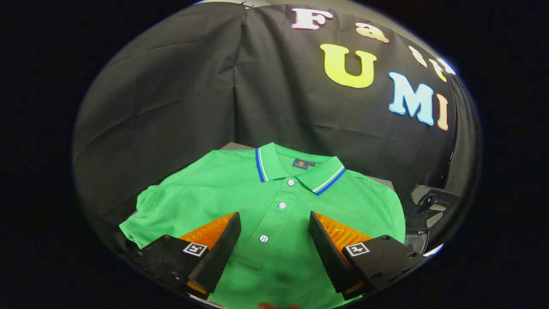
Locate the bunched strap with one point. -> not in this picture
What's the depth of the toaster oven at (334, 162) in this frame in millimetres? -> not in this picture
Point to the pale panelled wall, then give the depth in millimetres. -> not in this picture
